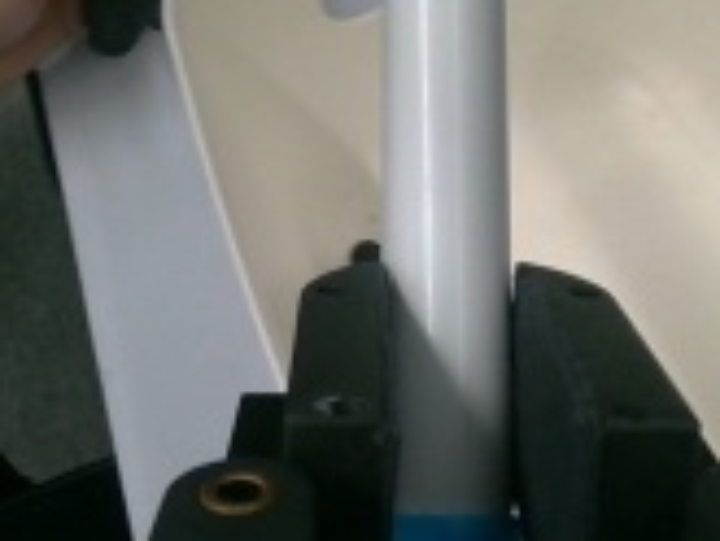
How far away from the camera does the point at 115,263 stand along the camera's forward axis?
16.87 inches

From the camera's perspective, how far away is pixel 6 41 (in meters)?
0.432

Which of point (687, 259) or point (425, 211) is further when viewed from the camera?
point (687, 259)

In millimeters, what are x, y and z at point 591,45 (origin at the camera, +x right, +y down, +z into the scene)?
(93, -90, 382)

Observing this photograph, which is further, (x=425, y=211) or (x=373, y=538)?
(x=425, y=211)

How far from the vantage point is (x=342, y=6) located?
1.101 feet

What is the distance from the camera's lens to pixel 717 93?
36.7 centimetres

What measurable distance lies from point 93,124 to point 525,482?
0.423 meters

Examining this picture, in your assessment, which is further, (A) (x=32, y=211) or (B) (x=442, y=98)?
(A) (x=32, y=211)

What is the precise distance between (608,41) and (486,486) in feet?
1.060

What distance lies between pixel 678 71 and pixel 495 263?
0.313 metres

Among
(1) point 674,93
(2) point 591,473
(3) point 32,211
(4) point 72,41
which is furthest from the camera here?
(3) point 32,211

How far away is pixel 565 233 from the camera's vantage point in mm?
371

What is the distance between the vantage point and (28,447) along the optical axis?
3.880ft

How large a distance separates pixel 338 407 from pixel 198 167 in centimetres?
38.0

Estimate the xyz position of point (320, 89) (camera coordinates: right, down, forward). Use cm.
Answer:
(-1.5, -6.9, 36.0)

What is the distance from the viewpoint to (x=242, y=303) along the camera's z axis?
0.403 m

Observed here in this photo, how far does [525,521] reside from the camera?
9.0 cm

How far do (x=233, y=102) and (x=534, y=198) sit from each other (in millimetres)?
134

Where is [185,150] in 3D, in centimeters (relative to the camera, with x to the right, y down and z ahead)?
(-8.3, -5.7, 45.1)

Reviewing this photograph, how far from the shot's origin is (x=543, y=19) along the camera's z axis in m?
0.369

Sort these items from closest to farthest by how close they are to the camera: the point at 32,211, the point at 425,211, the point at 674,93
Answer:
the point at 425,211, the point at 674,93, the point at 32,211

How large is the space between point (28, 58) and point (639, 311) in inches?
12.09
